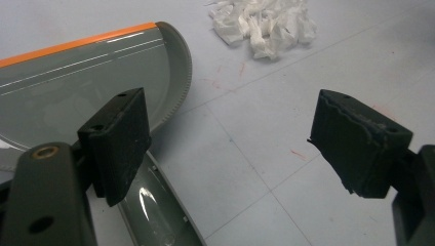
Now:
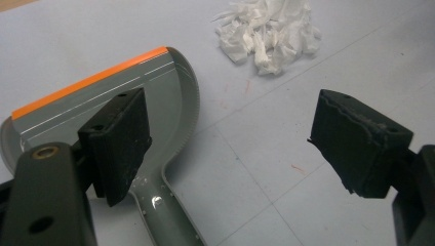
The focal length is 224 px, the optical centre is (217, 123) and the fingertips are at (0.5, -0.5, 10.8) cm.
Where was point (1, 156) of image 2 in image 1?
out of view
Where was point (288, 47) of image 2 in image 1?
[286, 31]
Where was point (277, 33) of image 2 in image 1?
[273, 20]
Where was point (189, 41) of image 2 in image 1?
[180, 21]
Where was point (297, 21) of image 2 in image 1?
[294, 7]
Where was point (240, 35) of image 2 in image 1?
[236, 16]
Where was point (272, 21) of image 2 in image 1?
[267, 10]
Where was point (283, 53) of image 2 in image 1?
[282, 35]
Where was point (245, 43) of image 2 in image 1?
[241, 26]
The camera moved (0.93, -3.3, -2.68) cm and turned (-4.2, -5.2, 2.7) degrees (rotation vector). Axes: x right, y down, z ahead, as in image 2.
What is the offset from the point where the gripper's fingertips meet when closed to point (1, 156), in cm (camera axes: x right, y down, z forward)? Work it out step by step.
Match in image 1: out of view, so can't triangulate
Estimated depth ≈ 19.1 cm
Right of the camera ≈ -18.6 cm
Down from the camera ≈ 2.9 cm
From the fingertips = (right, down, depth) - fingertips = (-18.6, 2.9, 19.1) - (0.5, -0.5, 10.8) = (-19.1, 3.4, 8.3) cm
Would closing now pinch that exact spot? no
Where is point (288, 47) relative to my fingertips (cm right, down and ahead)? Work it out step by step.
Match in image 1: (286, 31)
Lens distortion: small
Corrected for the turn = (286, 31) rotated by (4.2, 5.2, -2.7) degrees = (307, 4)
Disparity in y = 4 - 47 = -43 px
Pixels from centre = 4 - 123 = -119 px
Depth = (focal length × move down - pixels from centre × move ahead) / disparity = (224 × (-3.3) - (-119) × (-2.68)) / (-43) = (-739.2 - 318.92) / (-43) = -1058.12 / (-43) = 24.6 cm
Right of the camera = (x - centre x) × depth / focal length = (288 - 217) × 24.6 / 224 = 7.8 cm
Down from the camera = (y - centre y) × depth / focal length = (47 - 123) × 24.6 / 224 = -8.3 cm
From the fingertips = (right, down, depth) - fingertips = (7.8, -8.3, 24.6) - (0.5, -0.5, 10.8) = (7.3, -7.8, 13.8) cm
Would closing now pinch that exact spot? no
